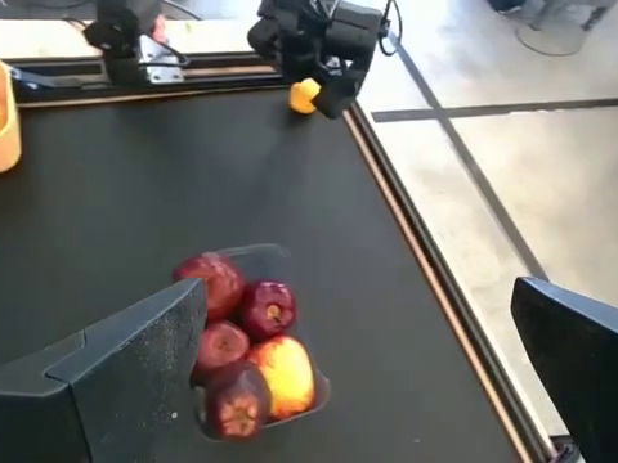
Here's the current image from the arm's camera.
Which of the point at x=580, y=349 and the point at x=165, y=52 is the camera farther from? Answer: The point at x=165, y=52 is farther.
Order the point at x=46, y=167 and the point at x=312, y=25 by distance to the camera: which is closest? Answer: The point at x=312, y=25 sits closer.
closer to camera: the point at x=328, y=419 or the point at x=186, y=22? Answer: Pretty sure it's the point at x=328, y=419.
